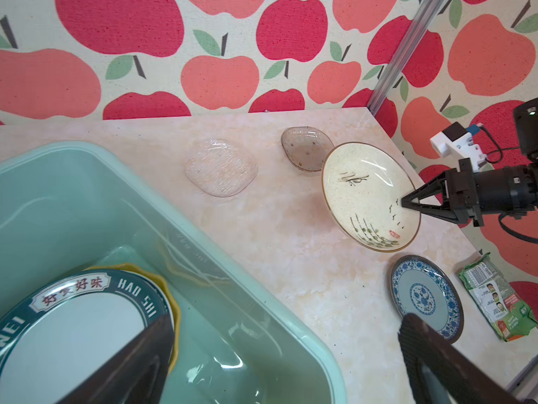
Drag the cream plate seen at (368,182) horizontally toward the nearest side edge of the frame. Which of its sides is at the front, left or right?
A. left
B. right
B.

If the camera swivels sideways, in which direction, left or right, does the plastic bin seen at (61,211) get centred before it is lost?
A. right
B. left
B.

